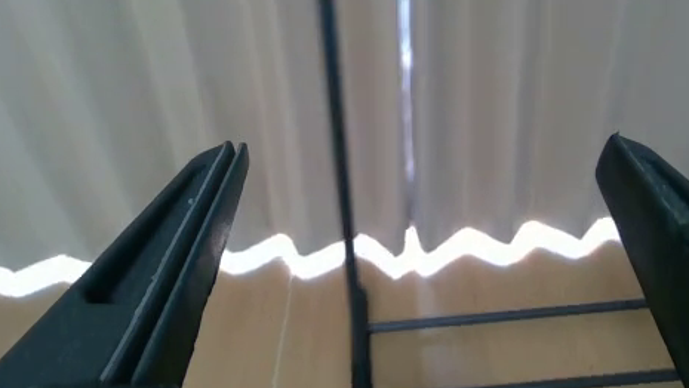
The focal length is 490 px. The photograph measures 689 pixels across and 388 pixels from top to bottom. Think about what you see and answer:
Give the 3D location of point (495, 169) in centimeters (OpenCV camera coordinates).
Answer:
(32.4, -5.4, 100.4)

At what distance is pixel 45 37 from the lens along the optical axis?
0.907m

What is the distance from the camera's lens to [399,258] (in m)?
1.116

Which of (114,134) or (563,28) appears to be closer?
(563,28)

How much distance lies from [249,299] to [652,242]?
3.245 ft

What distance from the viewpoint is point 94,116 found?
998 mm

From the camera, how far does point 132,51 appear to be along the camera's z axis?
36.87 inches

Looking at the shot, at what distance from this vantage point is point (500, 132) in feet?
3.126

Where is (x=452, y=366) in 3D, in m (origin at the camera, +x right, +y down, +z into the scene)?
(0.202, 0.320, 0.890)

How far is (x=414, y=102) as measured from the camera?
3.009 ft

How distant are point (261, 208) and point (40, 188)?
1.602 feet

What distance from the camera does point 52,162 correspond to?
1076 millimetres

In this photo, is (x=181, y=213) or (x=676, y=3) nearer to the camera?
(x=181, y=213)

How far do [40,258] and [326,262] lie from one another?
708mm

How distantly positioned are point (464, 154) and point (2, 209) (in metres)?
1.056

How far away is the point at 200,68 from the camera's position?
0.920m

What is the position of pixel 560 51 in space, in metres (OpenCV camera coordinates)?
(0.407, -0.270, 0.861)

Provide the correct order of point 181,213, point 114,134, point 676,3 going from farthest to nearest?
point 114,134
point 676,3
point 181,213

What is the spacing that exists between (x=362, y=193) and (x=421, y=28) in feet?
1.303

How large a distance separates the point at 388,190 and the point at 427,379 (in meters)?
0.387

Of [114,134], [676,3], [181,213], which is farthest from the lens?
[114,134]

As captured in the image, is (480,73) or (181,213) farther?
(480,73)

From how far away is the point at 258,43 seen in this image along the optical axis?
880 millimetres
